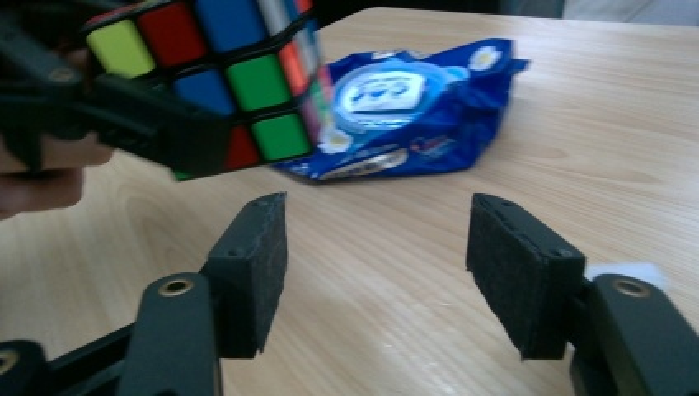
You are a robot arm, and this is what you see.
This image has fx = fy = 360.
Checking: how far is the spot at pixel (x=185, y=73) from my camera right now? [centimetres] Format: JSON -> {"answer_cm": 13.1}
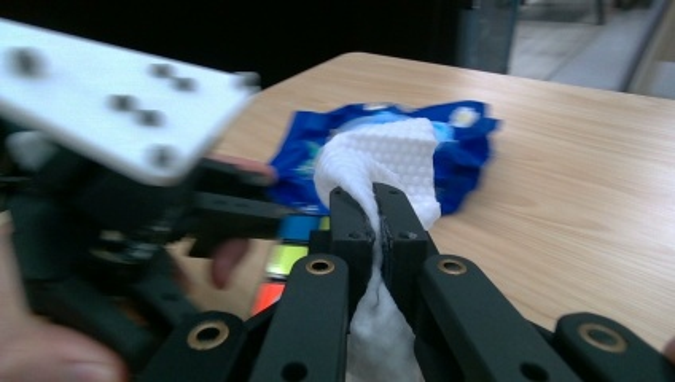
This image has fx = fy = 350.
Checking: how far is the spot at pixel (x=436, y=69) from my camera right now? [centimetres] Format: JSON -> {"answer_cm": 52.6}
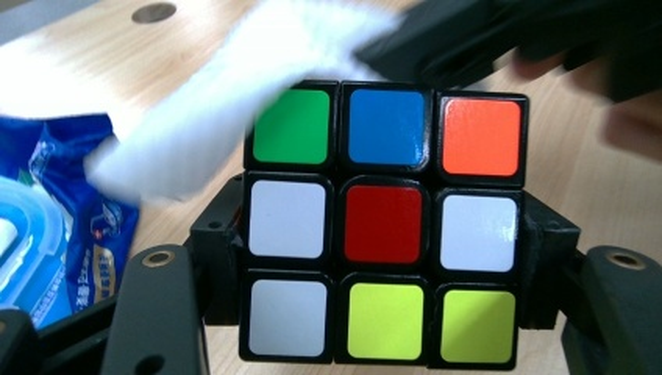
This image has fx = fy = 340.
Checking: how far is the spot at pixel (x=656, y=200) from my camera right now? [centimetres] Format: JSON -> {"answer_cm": 20.1}
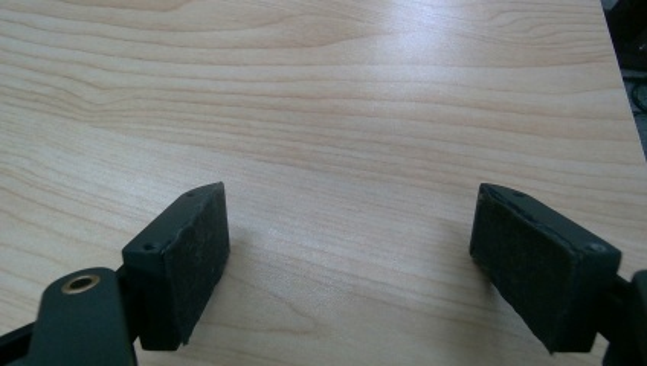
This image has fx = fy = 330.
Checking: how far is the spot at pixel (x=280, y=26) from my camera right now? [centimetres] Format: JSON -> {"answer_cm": 15.7}
